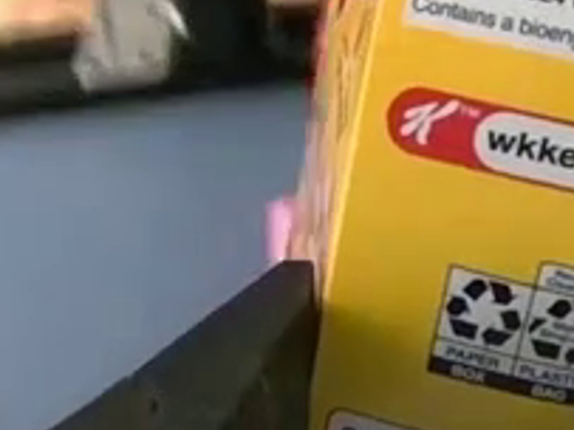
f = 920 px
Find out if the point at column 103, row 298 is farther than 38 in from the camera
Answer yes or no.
No
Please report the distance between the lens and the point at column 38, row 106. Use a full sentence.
The estimated depth of the point at column 38, row 106 from the camera is 21.4 in.
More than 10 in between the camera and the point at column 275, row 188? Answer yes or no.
Yes
